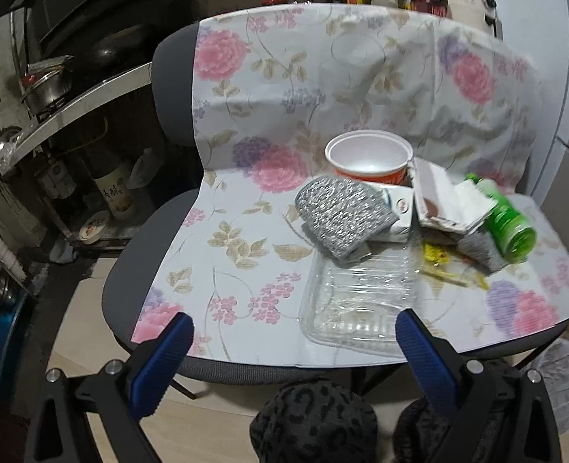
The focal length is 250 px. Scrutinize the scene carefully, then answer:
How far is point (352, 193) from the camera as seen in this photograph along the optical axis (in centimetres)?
29.8

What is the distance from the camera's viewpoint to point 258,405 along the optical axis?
0.57 meters

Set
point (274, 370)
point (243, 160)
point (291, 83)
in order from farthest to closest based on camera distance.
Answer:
point (243, 160)
point (291, 83)
point (274, 370)

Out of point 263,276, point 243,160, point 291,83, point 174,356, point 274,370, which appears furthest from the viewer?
point 243,160

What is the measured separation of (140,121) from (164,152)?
19.5cm

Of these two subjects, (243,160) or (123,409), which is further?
(243,160)

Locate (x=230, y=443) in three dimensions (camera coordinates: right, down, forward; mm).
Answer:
(-158, 578, 492)

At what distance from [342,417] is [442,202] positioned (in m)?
0.29

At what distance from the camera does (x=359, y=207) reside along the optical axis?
11.36 inches

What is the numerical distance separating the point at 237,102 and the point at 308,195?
0.773 ft

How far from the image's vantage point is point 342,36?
0.33 metres

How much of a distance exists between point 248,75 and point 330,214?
29.6 centimetres

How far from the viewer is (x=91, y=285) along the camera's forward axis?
95.7 cm

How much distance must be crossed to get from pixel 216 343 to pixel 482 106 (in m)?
0.62

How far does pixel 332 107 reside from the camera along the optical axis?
1.300ft

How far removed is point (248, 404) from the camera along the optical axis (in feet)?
1.90

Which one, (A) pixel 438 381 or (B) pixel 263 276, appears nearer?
(A) pixel 438 381

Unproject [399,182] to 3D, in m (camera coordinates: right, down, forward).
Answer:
(0.186, -0.081, 0.372)

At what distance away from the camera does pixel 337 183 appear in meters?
0.31

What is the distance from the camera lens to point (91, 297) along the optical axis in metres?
0.91

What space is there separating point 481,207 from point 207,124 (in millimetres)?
478

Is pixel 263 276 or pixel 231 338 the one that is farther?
pixel 263 276

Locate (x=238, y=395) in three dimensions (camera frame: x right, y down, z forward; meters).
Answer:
(-0.137, 0.467, 0.596)
